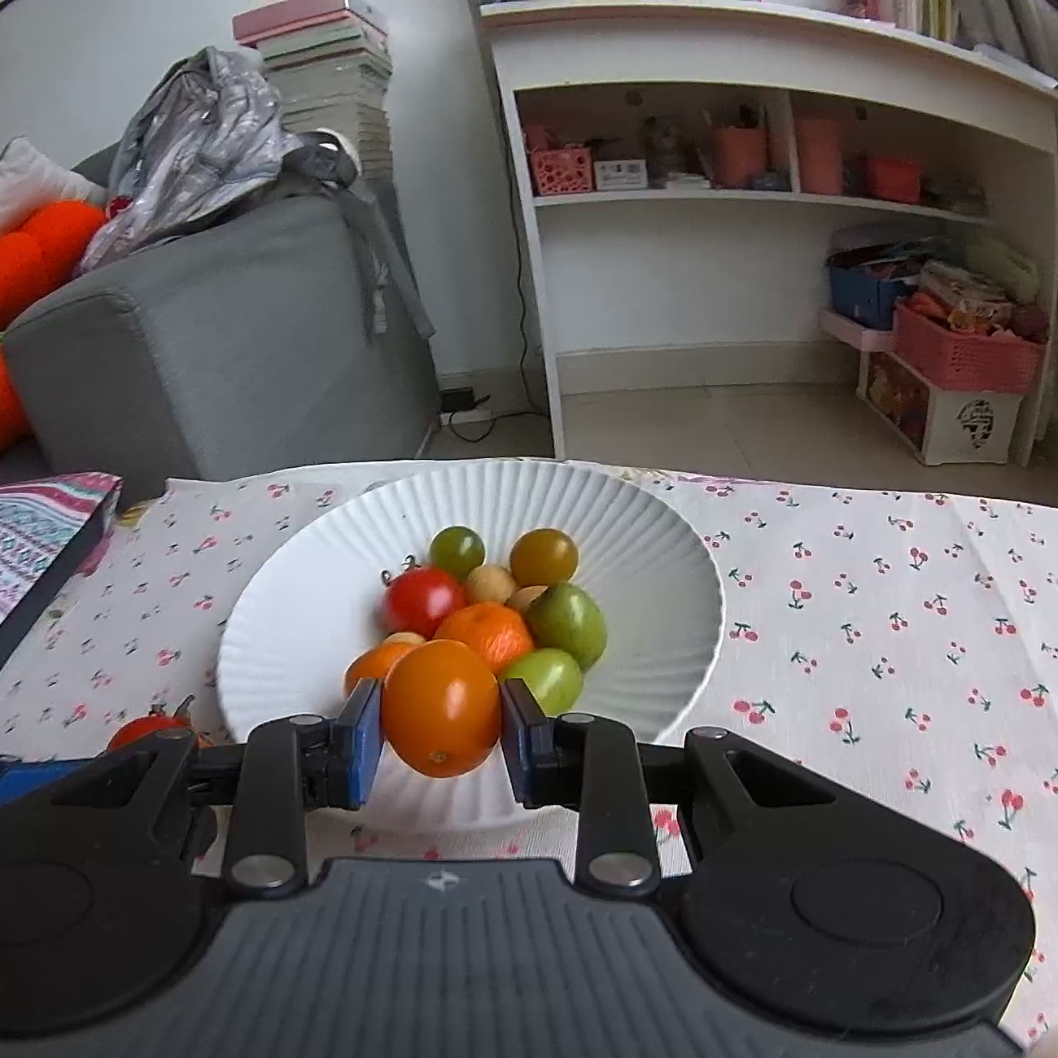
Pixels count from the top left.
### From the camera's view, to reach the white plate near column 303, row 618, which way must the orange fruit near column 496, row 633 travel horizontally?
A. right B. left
B. left

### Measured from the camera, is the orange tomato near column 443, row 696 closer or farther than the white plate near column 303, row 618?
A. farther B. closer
B. closer

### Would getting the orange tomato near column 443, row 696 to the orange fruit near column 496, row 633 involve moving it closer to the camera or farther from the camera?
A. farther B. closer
A. farther

